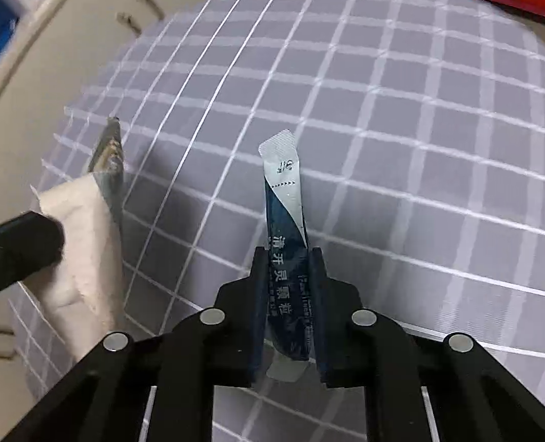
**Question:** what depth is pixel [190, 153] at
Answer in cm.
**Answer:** 21.9 centimeters

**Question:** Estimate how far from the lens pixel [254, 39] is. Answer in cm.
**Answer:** 23.0 centimeters

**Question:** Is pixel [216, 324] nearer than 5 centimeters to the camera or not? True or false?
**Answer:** false

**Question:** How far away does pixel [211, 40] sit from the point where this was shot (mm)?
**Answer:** 248 millimeters

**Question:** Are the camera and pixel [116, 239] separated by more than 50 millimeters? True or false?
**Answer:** true

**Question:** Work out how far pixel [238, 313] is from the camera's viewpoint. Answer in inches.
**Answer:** 3.4 inches

